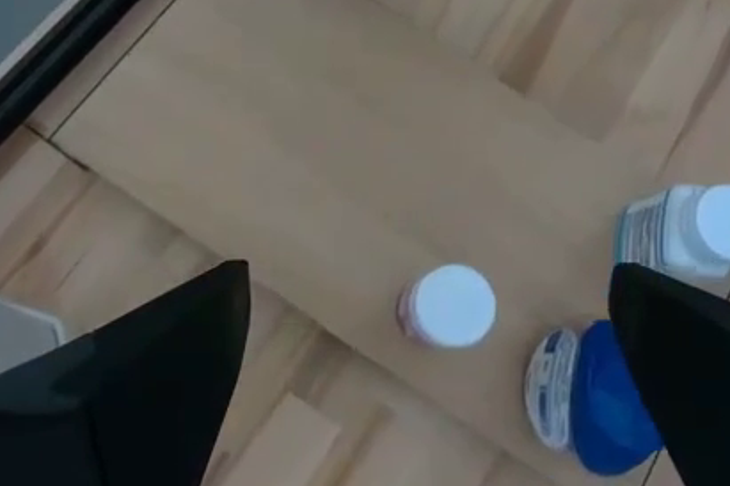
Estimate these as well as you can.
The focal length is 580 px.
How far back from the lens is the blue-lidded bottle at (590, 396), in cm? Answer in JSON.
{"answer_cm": 25.5}
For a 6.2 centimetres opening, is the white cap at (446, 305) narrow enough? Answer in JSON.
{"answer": true}
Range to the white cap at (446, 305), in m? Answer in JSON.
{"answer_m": 0.266}
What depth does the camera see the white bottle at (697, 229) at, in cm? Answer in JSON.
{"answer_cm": 28.5}
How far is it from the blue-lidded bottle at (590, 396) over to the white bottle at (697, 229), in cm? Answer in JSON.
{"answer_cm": 10.1}
